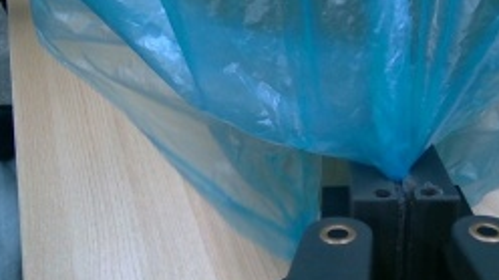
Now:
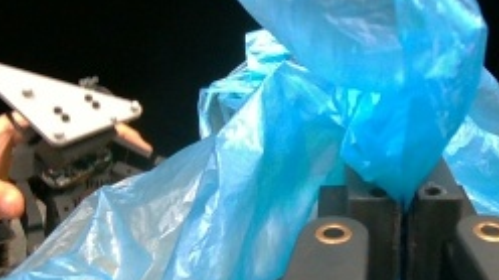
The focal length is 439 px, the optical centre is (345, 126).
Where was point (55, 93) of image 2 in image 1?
out of view
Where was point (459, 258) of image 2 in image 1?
on the gripper
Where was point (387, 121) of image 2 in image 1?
moved
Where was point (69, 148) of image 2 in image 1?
out of view
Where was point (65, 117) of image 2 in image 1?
out of view
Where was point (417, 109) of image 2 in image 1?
moved
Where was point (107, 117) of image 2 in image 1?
out of view
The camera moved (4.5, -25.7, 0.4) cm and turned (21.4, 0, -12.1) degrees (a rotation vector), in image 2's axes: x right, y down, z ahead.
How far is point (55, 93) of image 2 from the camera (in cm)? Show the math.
Match in image 1: out of view, so can't triangulate
Depth ≈ 28.0 cm
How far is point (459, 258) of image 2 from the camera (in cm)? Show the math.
Match in image 1: it moves with the camera, so can't triangulate
Depth ≈ 6.9 cm
